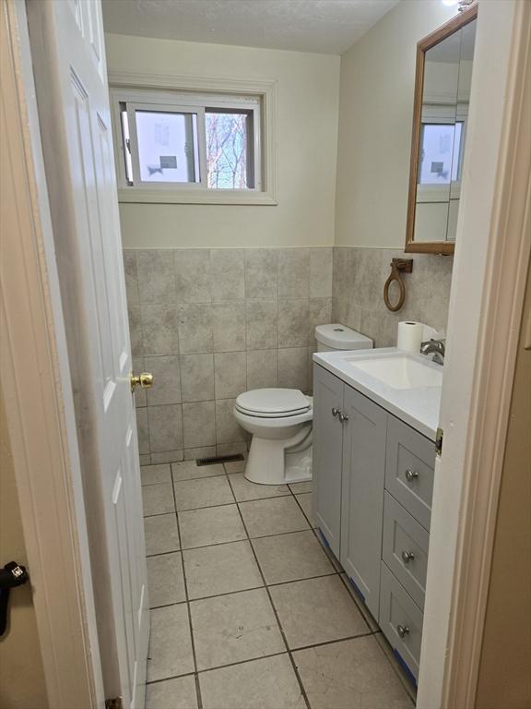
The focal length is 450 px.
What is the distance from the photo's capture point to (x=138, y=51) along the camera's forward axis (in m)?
2.34

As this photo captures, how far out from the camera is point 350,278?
264cm

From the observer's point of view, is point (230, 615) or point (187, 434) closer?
point (230, 615)

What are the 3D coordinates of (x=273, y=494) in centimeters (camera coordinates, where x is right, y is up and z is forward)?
(4, -78, 252)

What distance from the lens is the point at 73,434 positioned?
685mm

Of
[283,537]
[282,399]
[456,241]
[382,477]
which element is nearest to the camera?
[456,241]

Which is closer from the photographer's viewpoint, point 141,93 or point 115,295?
point 115,295

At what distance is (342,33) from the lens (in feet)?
7.57

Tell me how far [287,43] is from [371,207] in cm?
100

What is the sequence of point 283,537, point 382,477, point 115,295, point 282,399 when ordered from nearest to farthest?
point 115,295
point 382,477
point 283,537
point 282,399

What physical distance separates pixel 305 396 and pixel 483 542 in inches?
71.6

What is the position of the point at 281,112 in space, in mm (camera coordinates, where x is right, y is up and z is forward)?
(93, 1389, 2592)

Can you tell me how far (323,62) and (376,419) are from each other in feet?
7.15

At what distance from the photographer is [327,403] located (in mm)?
1879

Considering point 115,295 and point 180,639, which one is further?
point 180,639

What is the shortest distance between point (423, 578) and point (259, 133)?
245 centimetres

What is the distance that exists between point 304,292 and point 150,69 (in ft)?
4.84

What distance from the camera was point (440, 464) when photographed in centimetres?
96

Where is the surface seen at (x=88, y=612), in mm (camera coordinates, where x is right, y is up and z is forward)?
(-293, -428, 750)

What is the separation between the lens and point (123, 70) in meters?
2.34

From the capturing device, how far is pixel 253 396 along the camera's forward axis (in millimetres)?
2637

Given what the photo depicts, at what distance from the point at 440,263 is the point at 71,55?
5.08 ft

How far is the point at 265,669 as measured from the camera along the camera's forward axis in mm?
1489
